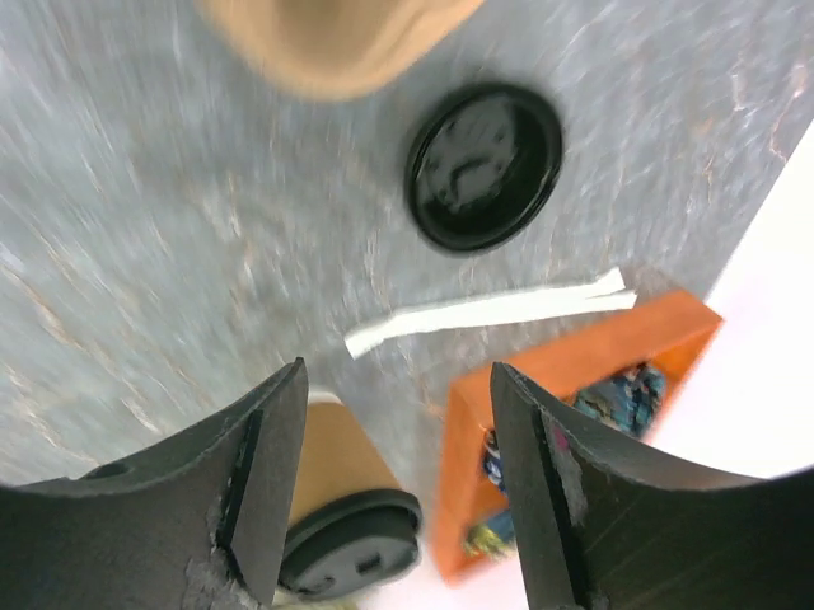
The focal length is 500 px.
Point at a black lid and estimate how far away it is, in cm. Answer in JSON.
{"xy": [485, 162], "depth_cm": 26.0}
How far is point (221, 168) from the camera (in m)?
0.207
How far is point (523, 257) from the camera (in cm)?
33.6
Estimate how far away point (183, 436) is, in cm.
9.2
